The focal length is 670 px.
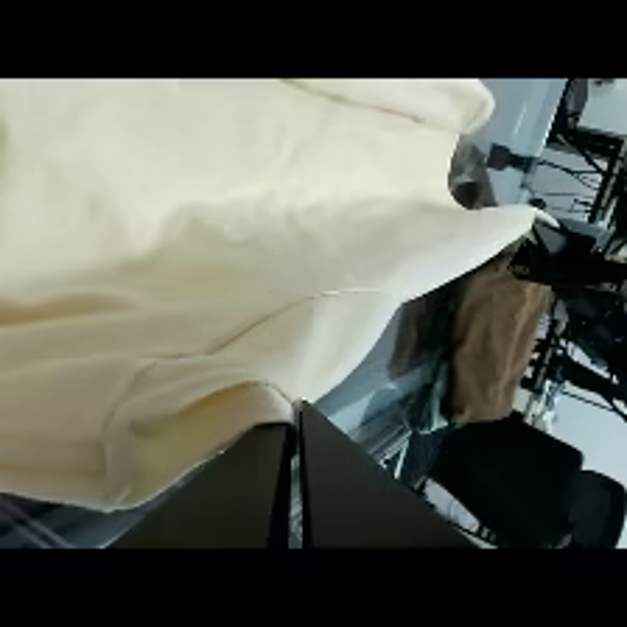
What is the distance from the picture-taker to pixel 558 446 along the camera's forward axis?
1.852m

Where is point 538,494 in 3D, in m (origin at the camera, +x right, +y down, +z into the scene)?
(0.674, 0.466, 1.838)

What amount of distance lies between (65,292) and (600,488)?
1838 millimetres

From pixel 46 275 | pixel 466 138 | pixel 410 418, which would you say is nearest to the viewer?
pixel 46 275

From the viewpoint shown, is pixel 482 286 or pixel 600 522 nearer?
pixel 482 286

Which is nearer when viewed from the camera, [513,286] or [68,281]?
[68,281]

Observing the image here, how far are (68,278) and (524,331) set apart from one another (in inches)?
32.09

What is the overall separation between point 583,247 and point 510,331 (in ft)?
0.516

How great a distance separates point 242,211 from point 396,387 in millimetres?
492

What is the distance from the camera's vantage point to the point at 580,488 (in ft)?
5.932

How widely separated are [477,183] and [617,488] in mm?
1359

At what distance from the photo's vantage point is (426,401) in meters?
1.027

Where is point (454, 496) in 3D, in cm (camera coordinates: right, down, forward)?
(48.7, 51.9, 201.5)

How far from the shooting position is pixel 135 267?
34.2 centimetres

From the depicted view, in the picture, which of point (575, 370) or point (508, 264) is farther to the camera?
point (575, 370)

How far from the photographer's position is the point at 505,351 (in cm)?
97.3

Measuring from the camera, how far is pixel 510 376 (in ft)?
3.366

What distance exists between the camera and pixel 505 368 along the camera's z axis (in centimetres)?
99.5

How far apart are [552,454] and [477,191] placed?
124.6 cm

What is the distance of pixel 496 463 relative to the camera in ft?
6.302

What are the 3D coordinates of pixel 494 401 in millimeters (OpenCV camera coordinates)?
(306, 118, 1020)

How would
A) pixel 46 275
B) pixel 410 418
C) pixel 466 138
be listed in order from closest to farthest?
pixel 46 275, pixel 466 138, pixel 410 418

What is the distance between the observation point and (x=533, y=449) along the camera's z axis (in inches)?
74.16
